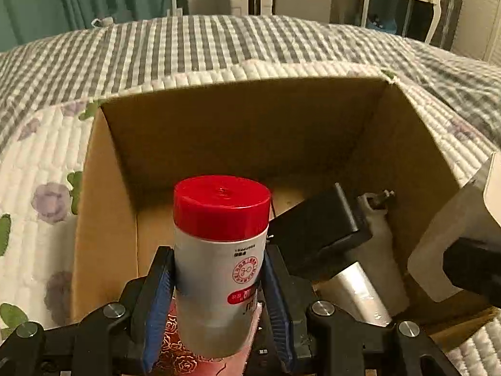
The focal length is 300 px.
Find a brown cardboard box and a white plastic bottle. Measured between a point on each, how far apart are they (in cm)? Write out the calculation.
Brown cardboard box: pixel (300, 135), depth ~ 23.5 cm
White plastic bottle: pixel (220, 213), depth ~ 9.2 cm
Difference across the image ~ 8.3 cm
Depth difference = 23.5 - 9.2 = 14.3 cm
Total distance = sqrt(difference across the image**2 + depth difference**2) = sqrt(8.3**2 + 14.3**2) = 16.5 cm
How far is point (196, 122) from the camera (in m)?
0.206
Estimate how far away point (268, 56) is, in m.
0.391
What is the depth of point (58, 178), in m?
0.270
